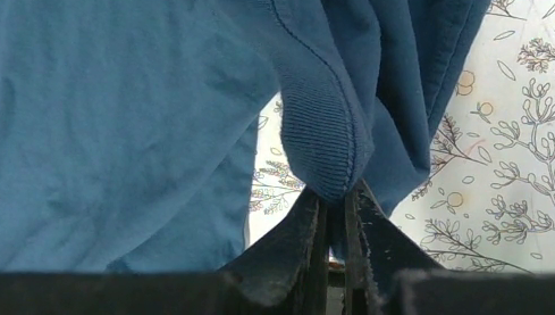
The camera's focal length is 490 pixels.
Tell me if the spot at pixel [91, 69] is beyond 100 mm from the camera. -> Yes
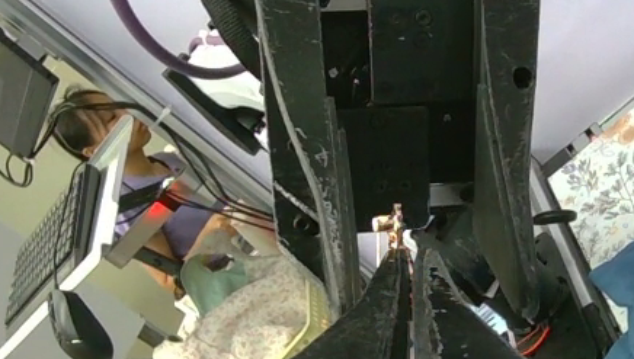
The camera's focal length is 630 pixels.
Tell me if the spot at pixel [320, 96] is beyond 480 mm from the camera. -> No
